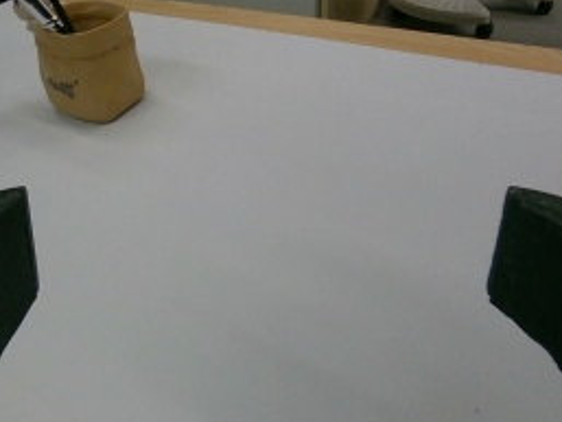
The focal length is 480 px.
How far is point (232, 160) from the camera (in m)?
0.33
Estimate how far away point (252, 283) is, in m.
0.25
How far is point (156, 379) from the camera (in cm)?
21.0
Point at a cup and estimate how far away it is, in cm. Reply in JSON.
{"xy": [88, 57], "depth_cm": 34.9}
